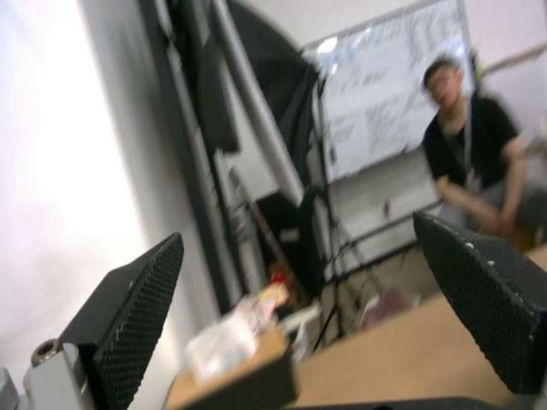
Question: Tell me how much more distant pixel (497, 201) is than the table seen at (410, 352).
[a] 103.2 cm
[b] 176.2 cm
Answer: a

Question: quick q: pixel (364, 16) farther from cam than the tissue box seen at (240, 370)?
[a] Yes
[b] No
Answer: a

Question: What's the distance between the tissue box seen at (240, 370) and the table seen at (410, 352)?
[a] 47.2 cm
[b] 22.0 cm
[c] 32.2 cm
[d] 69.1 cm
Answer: c

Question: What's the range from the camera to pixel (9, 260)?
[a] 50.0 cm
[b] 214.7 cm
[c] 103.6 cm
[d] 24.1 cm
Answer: a

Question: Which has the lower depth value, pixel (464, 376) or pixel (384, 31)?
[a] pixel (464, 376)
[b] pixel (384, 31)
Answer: a

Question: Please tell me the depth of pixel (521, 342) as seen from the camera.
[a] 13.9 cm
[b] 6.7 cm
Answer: b

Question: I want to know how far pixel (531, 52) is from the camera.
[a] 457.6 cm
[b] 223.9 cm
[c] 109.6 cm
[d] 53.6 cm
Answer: b

